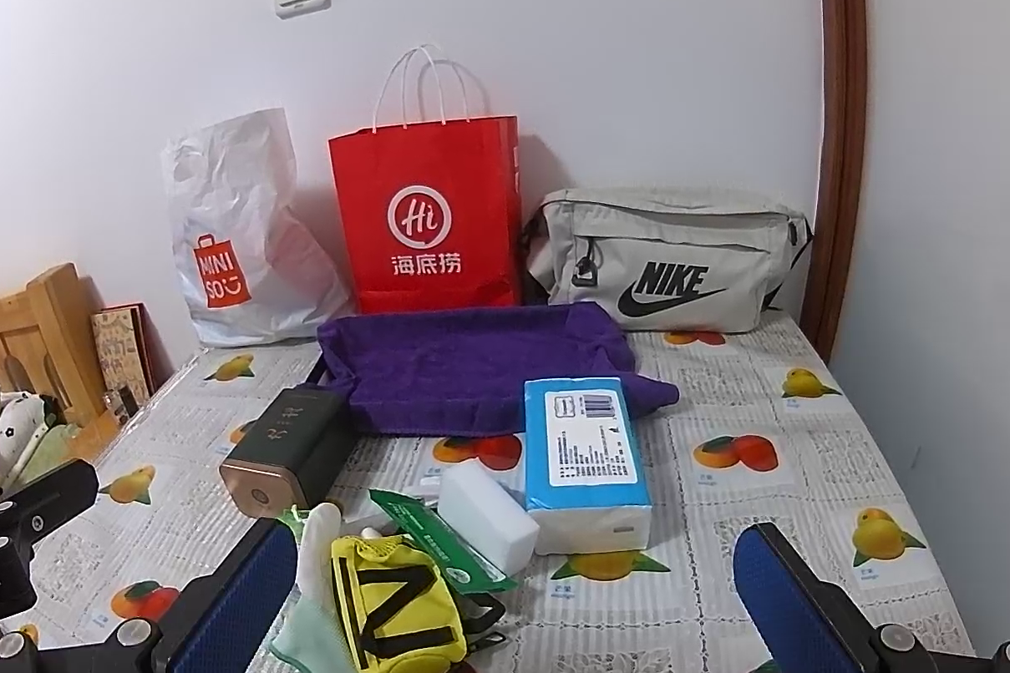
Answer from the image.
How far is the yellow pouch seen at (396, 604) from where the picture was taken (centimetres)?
Depth: 29.7 cm.

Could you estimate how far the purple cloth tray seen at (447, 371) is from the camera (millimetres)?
Roughly 600 mm from the viewpoint.

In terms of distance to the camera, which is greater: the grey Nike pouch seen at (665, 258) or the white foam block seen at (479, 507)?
Farther: the grey Nike pouch

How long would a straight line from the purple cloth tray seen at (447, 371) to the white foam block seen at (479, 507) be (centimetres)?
approx 27.6 cm

